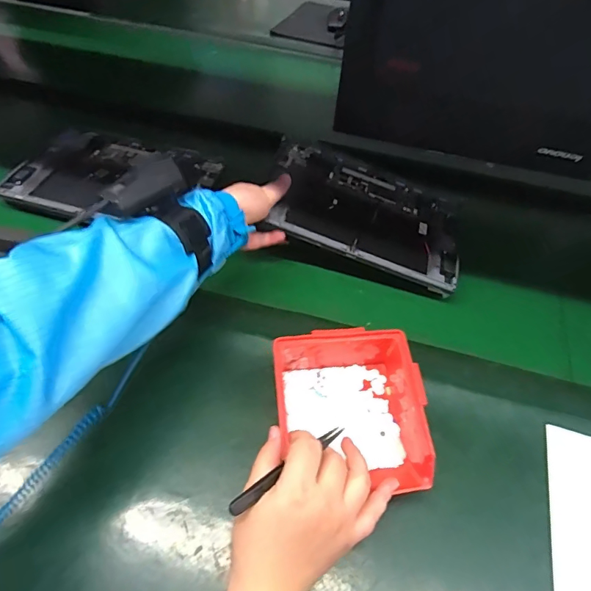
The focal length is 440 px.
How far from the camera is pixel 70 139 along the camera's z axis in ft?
2.099

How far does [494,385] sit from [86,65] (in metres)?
0.901

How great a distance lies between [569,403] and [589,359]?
63 mm

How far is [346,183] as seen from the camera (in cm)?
55.9

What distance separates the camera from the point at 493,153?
0.592m

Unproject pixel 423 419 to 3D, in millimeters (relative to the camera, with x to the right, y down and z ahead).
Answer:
(106, 102, 362)

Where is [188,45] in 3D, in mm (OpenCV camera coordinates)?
(-211, -493, 867)

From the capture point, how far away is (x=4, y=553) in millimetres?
356

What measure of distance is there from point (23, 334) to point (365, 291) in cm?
35.0

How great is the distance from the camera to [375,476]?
0.388 m

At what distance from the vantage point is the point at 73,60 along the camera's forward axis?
857 mm

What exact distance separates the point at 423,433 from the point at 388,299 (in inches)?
7.37

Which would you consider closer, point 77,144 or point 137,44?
point 77,144

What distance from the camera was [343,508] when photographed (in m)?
0.314

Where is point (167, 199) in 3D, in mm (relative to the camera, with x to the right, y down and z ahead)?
(-115, -86, 398)

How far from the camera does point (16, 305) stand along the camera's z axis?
27.4 cm

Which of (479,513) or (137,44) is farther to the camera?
(137,44)

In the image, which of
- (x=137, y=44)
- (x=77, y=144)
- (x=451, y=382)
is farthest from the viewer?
(x=137, y=44)

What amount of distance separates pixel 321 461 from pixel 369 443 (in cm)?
9.4

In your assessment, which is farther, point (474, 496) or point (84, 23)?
point (84, 23)

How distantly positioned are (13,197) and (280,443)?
46.5 cm

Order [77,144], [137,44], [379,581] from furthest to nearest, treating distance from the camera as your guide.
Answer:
1. [137,44]
2. [77,144]
3. [379,581]

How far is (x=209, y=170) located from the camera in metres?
0.611
